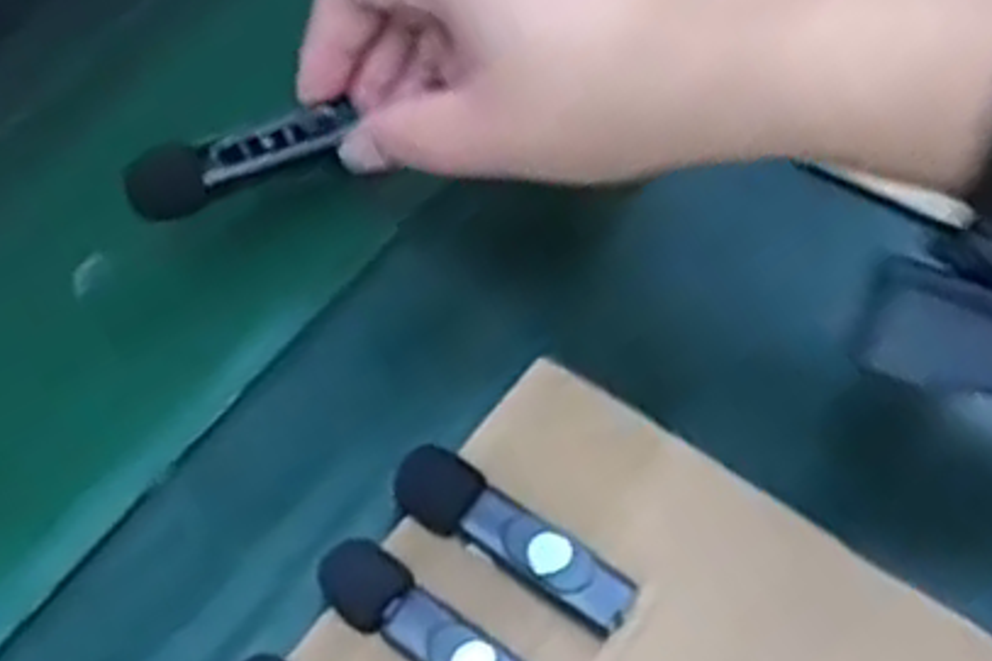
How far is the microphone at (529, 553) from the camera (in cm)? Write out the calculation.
Edge pixels: (399, 465), (631, 609)
Actual size parallel to the image plane ≈ 6.7 cm
Size in pixels = √((631 - 399)² + (609 - 465)²) = 273 px
Focal length ≈ 1490 px
Depth = focal length × actual size / size in pixels = 1490 × 6.7 / 273 = 36.6 cm
